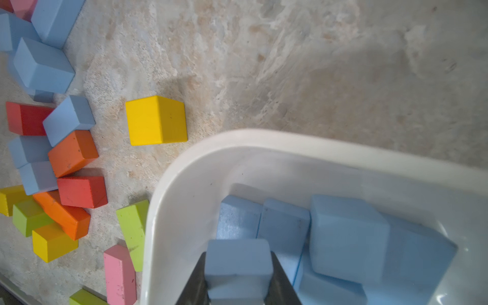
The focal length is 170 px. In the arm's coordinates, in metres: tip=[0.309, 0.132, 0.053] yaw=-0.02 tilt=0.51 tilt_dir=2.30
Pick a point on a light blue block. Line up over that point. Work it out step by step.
Light blue block: at (285, 219)
Where the gripper would land: (237, 259)
Error right in the image ≈ 0.023 m
Error up in the image ≈ 0.016 m
Image right, in the arm's axes = (cos(yaw), sin(yaw)) = (cos(-0.02), sin(-0.02)) = (1.000, -0.020)
Image up, in the arm's axes = (-sin(yaw), cos(yaw)) = (0.020, 1.000)
Move = error right × image right + error up × image up = 0.023 × (1.000, -0.020) + 0.016 × (0.020, 1.000) = (0.023, 0.016) m
Goal = tip + move = (0.309, 0.132) + (0.023, 0.016) = (0.332, 0.148) m
Distance to move = √(0.023² + 0.016²) = 0.028 m
Lined up to begin with (within 0.02 m)? 0.028 ≥ 0.02, so no
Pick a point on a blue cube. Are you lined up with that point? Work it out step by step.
Blue cube: at (238, 259)
Where the gripper would land: (237, 259)
Error right in the image ≈ 0.008 m
Error up in the image ≈ 0.015 m
Image right, in the arm's axes = (cos(yaw), sin(yaw)) = (cos(-0.02), sin(-0.02)) = (1.000, -0.020)
Image up, in the arm's axes = (-sin(yaw), cos(yaw)) = (0.020, 1.000)
Move = error right × image right + error up × image up = 0.008 × (1.000, -0.020) + 0.015 × (0.020, 1.000) = (0.008, 0.015) m
Goal = tip + move = (0.309, 0.132) + (0.008, 0.015) = (0.317, 0.147) m
Distance to move = √(0.008² + 0.015²) = 0.017 m
Lined up (within 0.02 m)? 0.017 < 0.02, so yes
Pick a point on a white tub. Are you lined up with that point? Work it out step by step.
White tub: at (255, 164)
Where the gripper would land: (237, 259)
Error right in the image ≈ 0.000 m
Error up in the image ≈ 0.046 m
Image right, in the arm's axes = (cos(yaw), sin(yaw)) = (cos(-0.02), sin(-0.02)) = (1.000, -0.020)
Image up, in the arm's axes = (-sin(yaw), cos(yaw)) = (0.020, 1.000)
Move = error right × image right + error up × image up = 0.000 × (1.000, -0.020) + 0.046 × (0.020, 1.000) = (0.001, 0.046) m
Goal = tip + move = (0.309, 0.132) + (0.001, 0.046) = (0.310, 0.178) m
Distance to move = √(0.001² + 0.046²) = 0.046 m
Lined up (within 0.02 m)? 0.046 ≥ 0.02, so no
